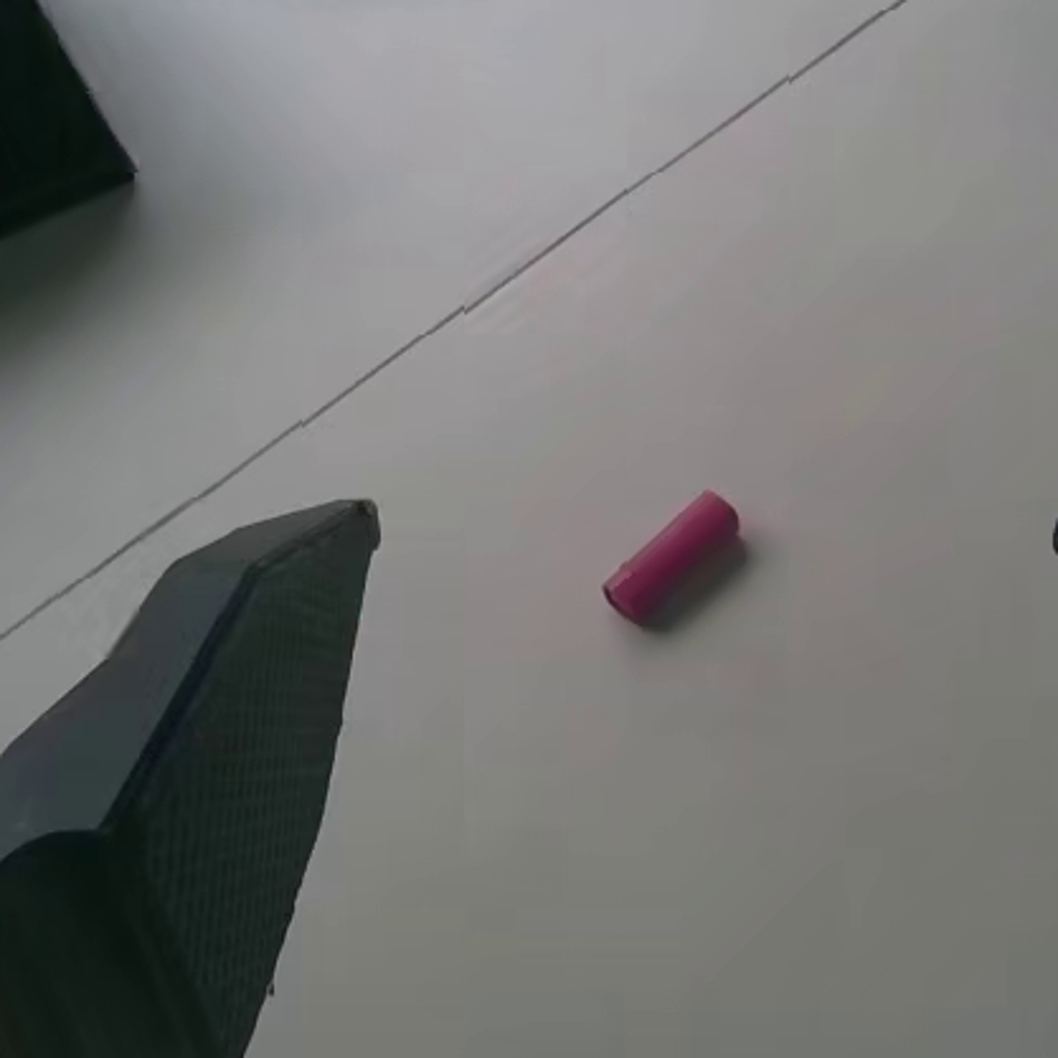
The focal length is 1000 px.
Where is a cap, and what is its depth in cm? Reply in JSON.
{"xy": [671, 556], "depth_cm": 21.0}
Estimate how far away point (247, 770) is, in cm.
6.9
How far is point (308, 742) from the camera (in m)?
0.08
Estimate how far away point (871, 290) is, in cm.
25.7
